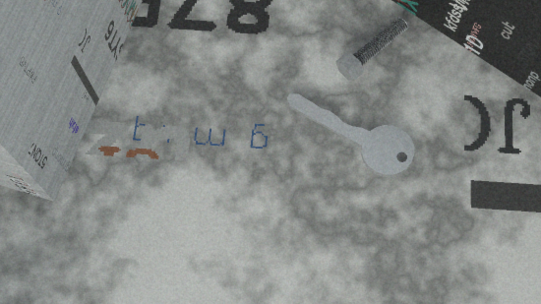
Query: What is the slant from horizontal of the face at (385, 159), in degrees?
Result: Approx. 0 deg
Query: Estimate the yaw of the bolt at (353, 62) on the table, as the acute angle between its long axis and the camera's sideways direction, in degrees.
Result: Approx. 41 deg
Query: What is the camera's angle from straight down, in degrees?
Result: Approx. 20 deg
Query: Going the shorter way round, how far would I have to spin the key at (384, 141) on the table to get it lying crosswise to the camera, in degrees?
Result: Approx. 23 deg
